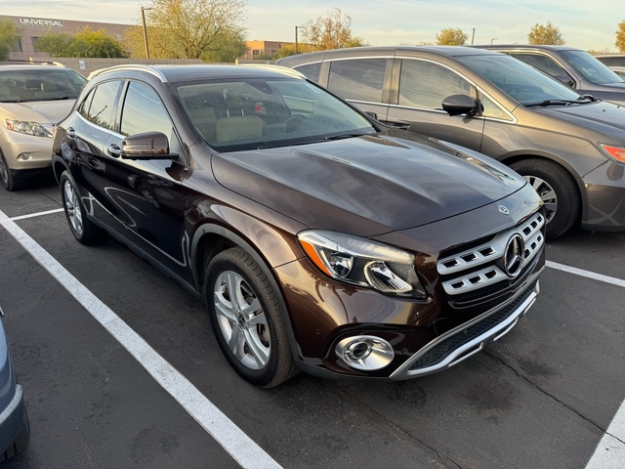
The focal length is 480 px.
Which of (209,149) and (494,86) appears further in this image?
(494,86)

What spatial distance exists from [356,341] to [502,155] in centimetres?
324

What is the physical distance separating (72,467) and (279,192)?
1563mm

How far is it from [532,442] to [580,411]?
39 cm

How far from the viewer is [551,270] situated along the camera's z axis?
398cm

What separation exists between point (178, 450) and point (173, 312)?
1.37 m

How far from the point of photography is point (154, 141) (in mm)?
2795

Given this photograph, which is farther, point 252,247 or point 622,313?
point 622,313

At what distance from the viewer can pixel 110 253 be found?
452 cm

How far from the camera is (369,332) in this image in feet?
6.73

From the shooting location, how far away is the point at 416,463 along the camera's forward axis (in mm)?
2143

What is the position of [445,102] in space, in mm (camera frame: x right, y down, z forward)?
(1301, -1291, 4676)

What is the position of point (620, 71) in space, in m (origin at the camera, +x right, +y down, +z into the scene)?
(7.18, -3.79, 11.17)

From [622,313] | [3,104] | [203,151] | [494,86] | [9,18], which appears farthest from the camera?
[9,18]

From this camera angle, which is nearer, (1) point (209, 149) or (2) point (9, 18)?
(1) point (209, 149)

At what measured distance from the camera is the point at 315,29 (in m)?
46.7

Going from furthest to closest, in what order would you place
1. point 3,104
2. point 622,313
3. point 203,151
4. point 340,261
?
point 3,104, point 622,313, point 203,151, point 340,261

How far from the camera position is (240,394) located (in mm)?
2600

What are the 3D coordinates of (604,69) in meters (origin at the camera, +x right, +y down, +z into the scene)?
(4.87, -2.74, 7.98)

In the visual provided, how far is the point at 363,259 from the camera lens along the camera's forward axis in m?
2.06

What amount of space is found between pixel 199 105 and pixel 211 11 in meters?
38.1

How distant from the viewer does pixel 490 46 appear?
27.0 ft

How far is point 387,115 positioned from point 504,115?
1307mm
